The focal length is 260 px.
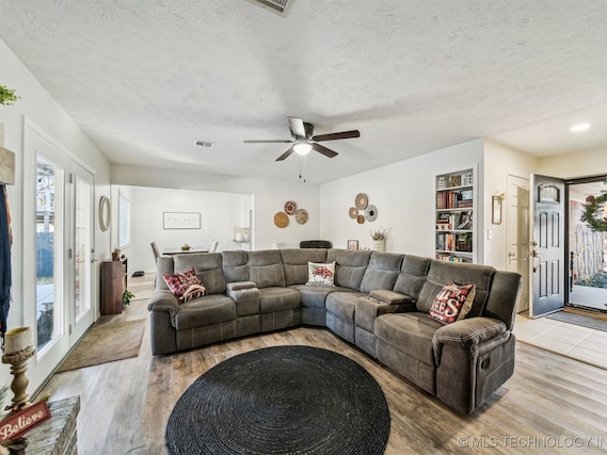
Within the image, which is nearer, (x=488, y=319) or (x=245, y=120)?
(x=488, y=319)

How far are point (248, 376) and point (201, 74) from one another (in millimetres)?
2651

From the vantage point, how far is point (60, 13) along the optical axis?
150cm

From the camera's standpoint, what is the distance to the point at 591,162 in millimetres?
3790

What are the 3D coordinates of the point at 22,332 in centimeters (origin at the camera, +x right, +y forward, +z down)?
(-130, 123, 49)

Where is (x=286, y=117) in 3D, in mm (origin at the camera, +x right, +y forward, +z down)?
(-180, 2803, -1196)

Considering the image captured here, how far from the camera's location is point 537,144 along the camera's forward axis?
3667 millimetres

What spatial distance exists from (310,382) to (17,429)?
1821 mm

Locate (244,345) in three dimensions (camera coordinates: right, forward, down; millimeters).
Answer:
(-693, 3087, 1413)

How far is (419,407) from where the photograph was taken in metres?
1.96

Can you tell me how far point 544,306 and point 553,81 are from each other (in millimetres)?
3527

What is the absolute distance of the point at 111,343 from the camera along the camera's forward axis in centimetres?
314

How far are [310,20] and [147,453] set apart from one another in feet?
9.12

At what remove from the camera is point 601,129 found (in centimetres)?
311

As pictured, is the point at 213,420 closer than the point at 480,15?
No

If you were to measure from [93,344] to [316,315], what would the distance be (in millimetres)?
2690

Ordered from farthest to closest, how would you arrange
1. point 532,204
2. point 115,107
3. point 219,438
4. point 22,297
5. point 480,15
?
1. point 532,204
2. point 115,107
3. point 22,297
4. point 219,438
5. point 480,15

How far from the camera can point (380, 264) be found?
350cm

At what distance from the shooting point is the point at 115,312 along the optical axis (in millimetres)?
4227

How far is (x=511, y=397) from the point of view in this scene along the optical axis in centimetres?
203

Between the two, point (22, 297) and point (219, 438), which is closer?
point (219, 438)

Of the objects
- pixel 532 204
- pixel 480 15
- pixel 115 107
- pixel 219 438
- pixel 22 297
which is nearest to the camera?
pixel 480 15

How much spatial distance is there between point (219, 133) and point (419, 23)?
8.42 feet
